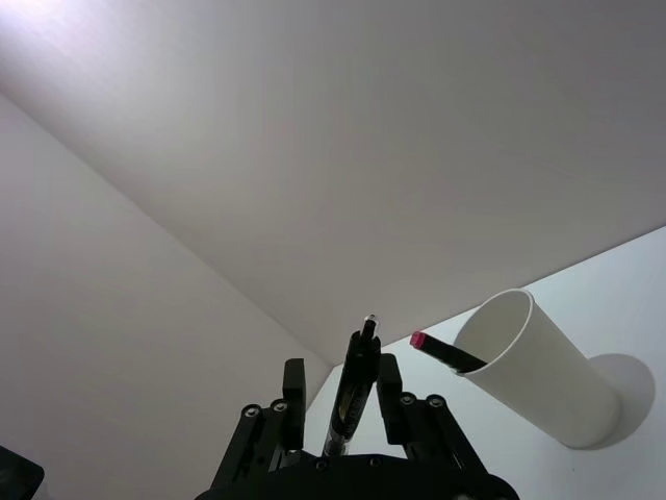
In the real scene, the surface at x=134, y=196 and the surface at x=284, y=107 are separated by 577 mm, point to point.
Comparing how far the surface at x=179, y=267 and the surface at x=284, y=107 are from the camera, the farther is the surface at x=179, y=267.
Of the pair the surface at x=311, y=131 and the surface at x=549, y=175, the one farther out is the surface at x=311, y=131.
